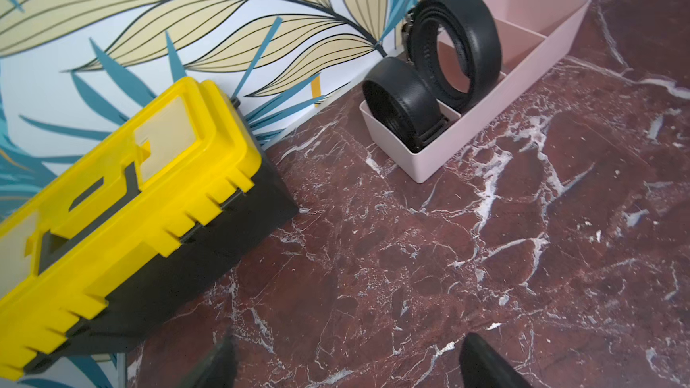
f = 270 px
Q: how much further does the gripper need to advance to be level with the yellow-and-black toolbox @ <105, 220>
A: 16.7 cm.
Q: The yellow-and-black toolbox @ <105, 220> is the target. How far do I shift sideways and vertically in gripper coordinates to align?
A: Left by 24.8 cm, then down by 5.7 cm.
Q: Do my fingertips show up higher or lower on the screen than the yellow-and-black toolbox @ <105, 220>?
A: Lower.
